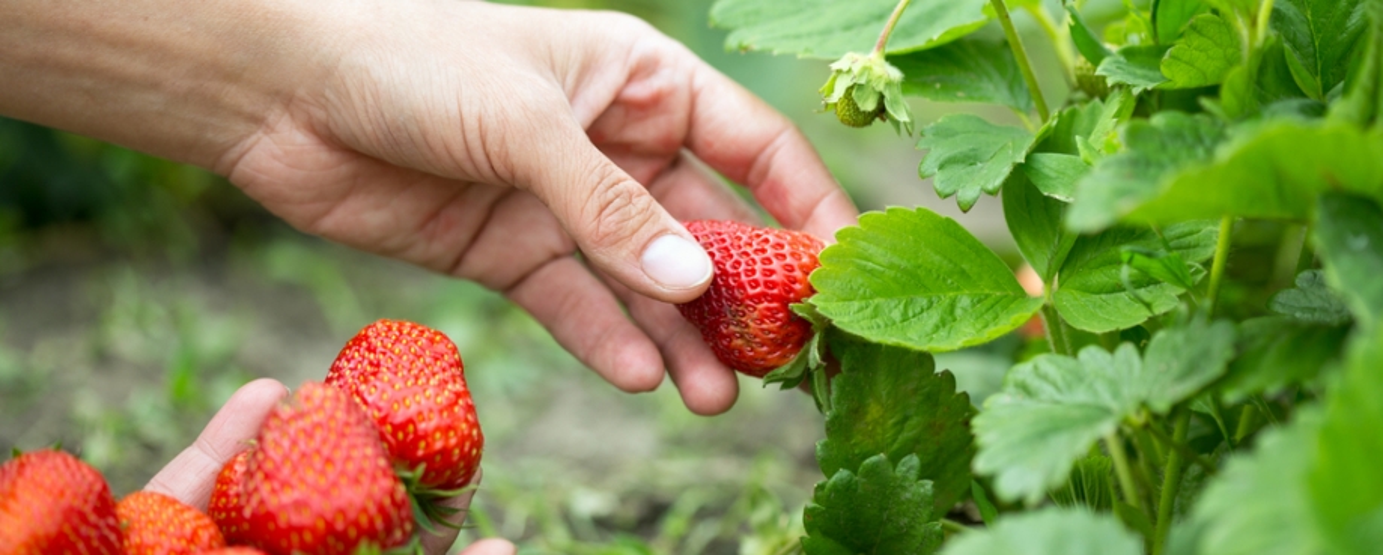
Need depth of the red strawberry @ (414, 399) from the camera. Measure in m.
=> 0.356 m
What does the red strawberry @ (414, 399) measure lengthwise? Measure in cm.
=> 4.7 cm
